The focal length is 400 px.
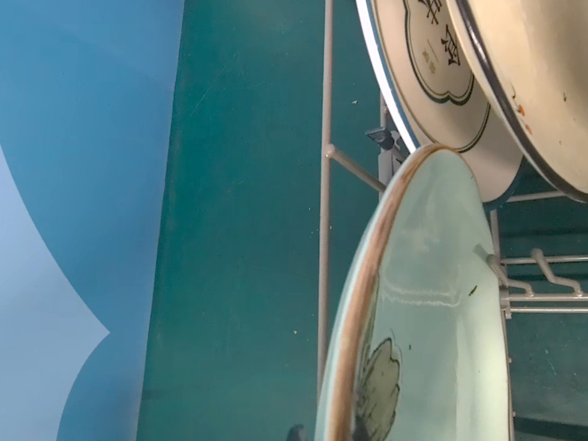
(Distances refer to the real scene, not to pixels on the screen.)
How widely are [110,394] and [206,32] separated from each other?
0.432 meters

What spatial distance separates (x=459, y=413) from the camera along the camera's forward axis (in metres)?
0.169

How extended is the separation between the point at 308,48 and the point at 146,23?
0.272 meters

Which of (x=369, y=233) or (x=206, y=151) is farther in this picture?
(x=206, y=151)

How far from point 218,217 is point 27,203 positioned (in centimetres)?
19.3

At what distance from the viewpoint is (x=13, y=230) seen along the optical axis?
427 mm

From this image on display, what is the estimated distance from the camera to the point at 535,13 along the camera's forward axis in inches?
7.18

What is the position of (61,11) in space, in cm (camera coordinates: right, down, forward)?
(-26.4, -22.4, 47.8)

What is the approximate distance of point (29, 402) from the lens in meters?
0.434

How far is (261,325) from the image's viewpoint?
396mm

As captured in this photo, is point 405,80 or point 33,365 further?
point 33,365

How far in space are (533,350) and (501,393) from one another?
95 mm

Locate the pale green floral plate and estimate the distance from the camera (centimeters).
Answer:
(425, 342), 14.8 centimeters

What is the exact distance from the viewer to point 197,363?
0.435 meters

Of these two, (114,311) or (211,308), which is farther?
(114,311)

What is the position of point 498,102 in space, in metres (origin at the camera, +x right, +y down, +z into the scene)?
(0.080, -0.043, 0.151)

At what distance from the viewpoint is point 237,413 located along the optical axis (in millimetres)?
395

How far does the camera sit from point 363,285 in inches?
3.49
